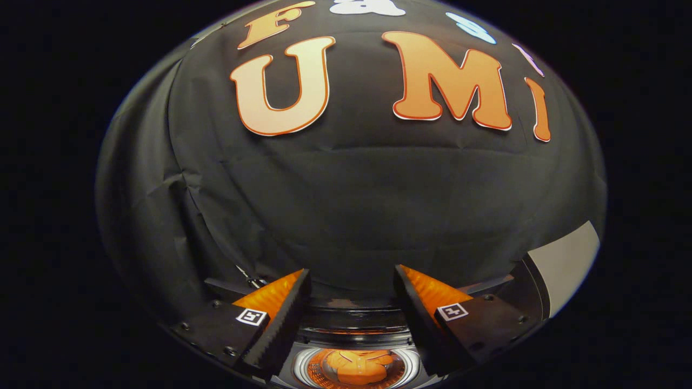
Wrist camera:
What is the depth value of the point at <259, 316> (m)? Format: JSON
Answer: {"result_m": 0.062}
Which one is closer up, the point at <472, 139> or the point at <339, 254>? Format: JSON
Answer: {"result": "point at <472, 139>"}
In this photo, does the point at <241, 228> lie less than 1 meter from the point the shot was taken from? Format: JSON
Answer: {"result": true}
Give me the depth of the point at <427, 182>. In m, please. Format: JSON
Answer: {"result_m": 0.456}
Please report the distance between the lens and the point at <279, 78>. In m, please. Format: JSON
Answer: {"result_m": 0.330}
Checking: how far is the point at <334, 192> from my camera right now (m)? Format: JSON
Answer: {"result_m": 0.508}
